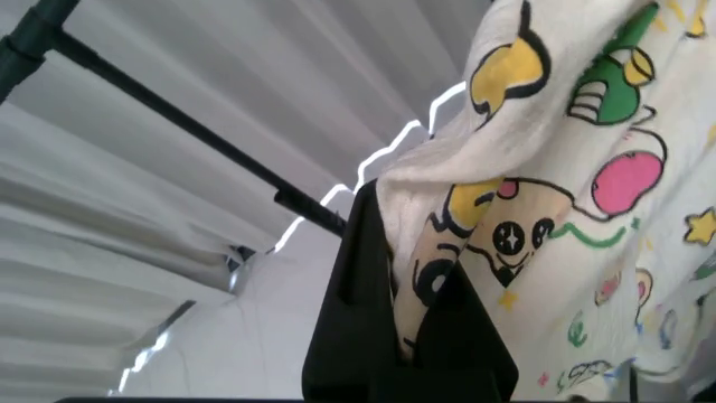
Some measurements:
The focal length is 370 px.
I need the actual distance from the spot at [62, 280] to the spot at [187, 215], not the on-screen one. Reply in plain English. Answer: The distance of the spot at [62, 280] from the spot at [187, 215] is about 0.63 m.
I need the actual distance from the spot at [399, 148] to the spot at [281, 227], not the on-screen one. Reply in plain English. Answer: The distance of the spot at [399, 148] from the spot at [281, 227] is about 0.69 m.
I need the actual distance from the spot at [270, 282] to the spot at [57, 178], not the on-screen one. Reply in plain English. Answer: The distance of the spot at [270, 282] from the spot at [57, 178] is about 0.91 m.
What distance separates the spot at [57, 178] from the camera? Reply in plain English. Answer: The distance between the lens and the spot at [57, 178] is 1.23 m.
